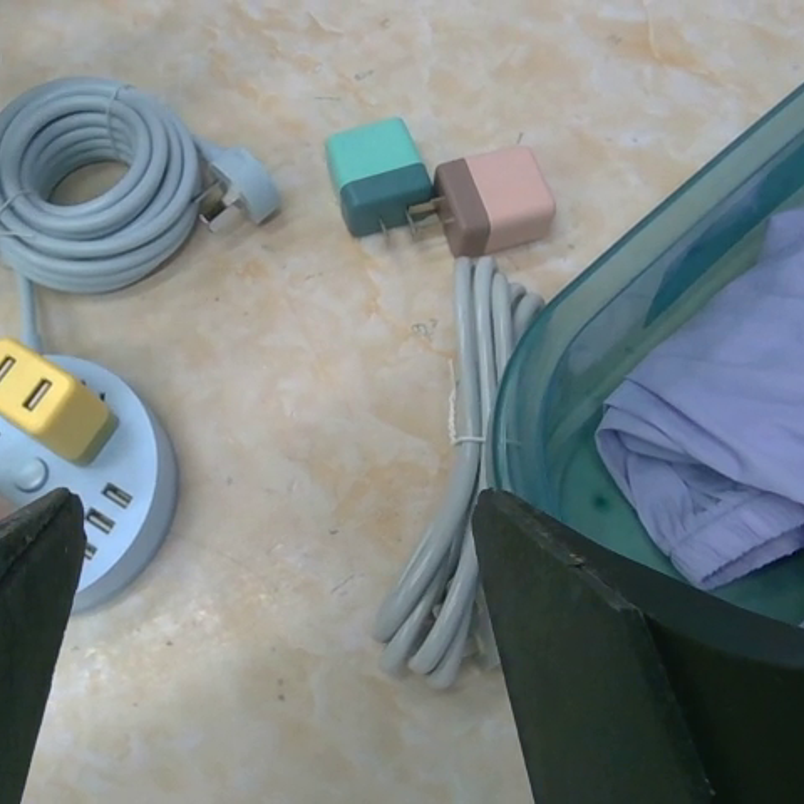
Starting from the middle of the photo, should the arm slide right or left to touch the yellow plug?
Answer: left
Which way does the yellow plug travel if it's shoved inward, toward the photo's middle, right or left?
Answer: right
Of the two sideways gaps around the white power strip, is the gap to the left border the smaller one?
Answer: yes
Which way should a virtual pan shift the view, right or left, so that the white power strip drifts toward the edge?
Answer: right
